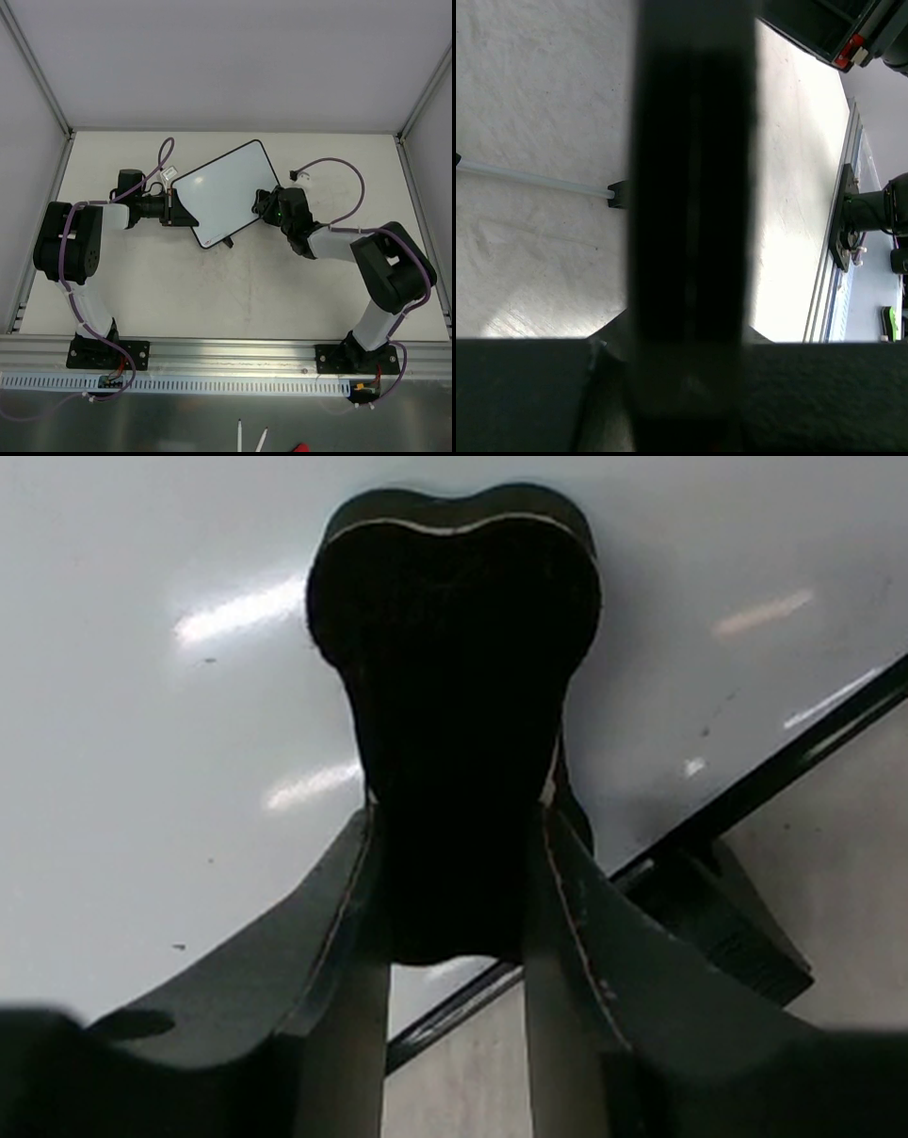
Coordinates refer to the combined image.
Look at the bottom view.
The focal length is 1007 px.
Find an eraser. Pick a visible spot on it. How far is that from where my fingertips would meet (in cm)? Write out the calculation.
Where the fingertips would meet: at (456, 841), depth: about 14.9 cm
Eraser: at (454, 683), depth: about 13.4 cm
Forward = object depth - fingertip depth = 13.4 - 14.9 = -1.5 cm
Right of the fingertips: about 0.0 cm
Down from the fingertips: about -2.3 cm
Straight-line distance = sqrt(forward^2 + right^2 + down^2) = sqrt((-1.5)^2 + 0.0^2 + (-2.3)^2) = 2.7 cm
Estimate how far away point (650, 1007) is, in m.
0.080
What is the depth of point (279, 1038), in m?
0.070
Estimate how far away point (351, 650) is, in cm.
13.3
